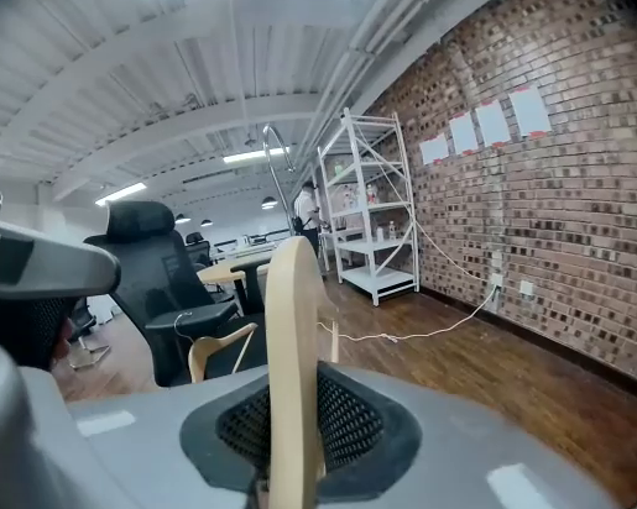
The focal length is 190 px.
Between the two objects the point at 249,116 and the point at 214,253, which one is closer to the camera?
the point at 249,116

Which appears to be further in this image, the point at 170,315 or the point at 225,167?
the point at 225,167

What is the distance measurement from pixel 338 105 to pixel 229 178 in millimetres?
3356

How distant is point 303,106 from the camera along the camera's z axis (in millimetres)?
2418

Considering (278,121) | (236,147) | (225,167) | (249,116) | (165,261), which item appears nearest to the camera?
(165,261)

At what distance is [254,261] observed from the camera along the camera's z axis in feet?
2.777

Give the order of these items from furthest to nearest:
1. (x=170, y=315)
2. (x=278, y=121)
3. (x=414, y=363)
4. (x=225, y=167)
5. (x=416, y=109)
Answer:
(x=225, y=167) > (x=278, y=121) > (x=416, y=109) > (x=414, y=363) > (x=170, y=315)

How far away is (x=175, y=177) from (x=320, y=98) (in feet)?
12.619

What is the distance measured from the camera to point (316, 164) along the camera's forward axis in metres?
4.427

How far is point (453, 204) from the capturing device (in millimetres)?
1408

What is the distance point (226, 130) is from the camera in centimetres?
285.0

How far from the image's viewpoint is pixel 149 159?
2.682m

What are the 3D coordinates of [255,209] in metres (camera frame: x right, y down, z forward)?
(-1.723, -1.264, 4.958)

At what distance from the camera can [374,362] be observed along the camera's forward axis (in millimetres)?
1099

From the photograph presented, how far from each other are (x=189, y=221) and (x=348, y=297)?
464.2 cm

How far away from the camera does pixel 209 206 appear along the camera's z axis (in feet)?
14.778

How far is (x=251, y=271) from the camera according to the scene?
2.845ft

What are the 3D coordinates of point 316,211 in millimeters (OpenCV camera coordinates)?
(-35, -654, 2841)

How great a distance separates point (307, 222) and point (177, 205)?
3.911m

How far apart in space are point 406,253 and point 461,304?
2.773ft

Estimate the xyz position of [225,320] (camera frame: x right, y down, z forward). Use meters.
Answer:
(-0.178, 0.126, 0.321)

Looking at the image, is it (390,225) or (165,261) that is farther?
(390,225)

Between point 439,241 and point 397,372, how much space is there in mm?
1259
